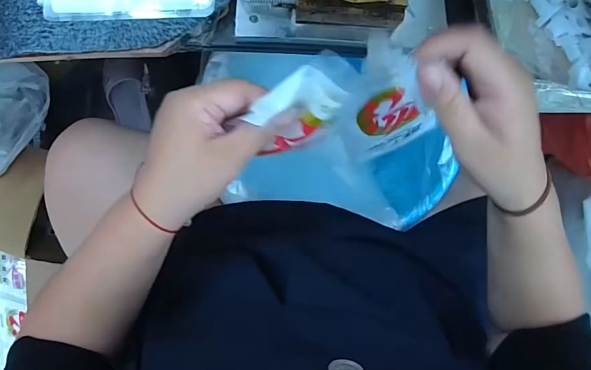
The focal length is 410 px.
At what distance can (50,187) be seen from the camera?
45.7 cm

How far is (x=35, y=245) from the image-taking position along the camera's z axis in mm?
653

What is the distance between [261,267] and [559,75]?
384 mm

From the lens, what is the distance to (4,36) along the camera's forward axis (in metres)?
0.35

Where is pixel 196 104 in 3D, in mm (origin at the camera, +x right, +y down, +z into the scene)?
(-68, -55, 276)

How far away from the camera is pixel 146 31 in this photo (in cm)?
36.4

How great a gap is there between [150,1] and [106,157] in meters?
0.19

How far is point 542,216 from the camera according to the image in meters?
0.27

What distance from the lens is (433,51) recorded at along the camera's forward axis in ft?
0.72

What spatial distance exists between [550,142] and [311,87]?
0.76 meters

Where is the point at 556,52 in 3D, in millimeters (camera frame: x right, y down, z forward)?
(307, -146, 392)

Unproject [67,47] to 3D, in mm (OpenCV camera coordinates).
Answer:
(-231, -136, 355)

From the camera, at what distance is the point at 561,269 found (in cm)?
29.3

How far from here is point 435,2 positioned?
39.2cm

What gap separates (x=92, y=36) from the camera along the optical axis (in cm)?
36.2
